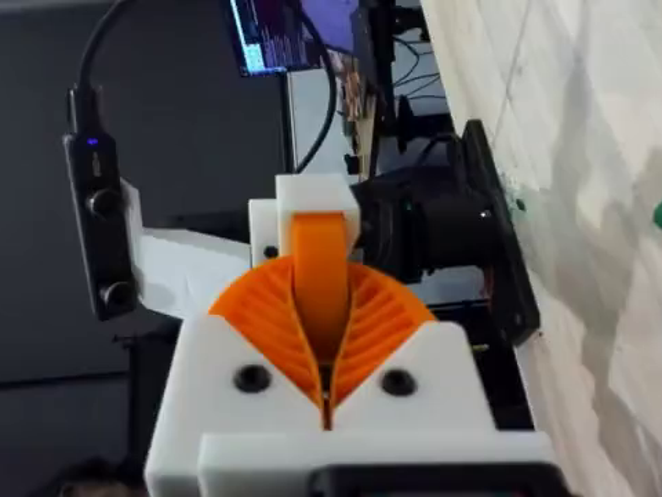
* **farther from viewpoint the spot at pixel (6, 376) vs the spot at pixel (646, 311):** The spot at pixel (6, 376)
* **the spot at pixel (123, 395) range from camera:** 208 cm
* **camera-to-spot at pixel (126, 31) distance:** 275 cm
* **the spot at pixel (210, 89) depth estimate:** 259 cm
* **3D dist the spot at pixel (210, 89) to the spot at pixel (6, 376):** 165 cm
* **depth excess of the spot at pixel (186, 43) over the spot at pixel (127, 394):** 62 cm
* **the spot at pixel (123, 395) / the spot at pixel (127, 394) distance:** 2 cm
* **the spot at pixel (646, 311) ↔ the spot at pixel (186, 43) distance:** 286 cm
